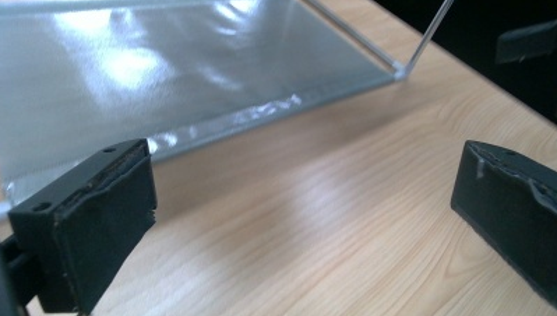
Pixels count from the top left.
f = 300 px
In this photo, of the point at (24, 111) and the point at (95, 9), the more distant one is the point at (95, 9).
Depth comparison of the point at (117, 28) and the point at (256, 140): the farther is the point at (117, 28).
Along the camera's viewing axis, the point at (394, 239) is 25.5cm out.
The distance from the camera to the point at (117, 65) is 31.3cm.
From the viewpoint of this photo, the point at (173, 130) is 27.5cm away.
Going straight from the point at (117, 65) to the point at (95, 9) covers 11.0cm.
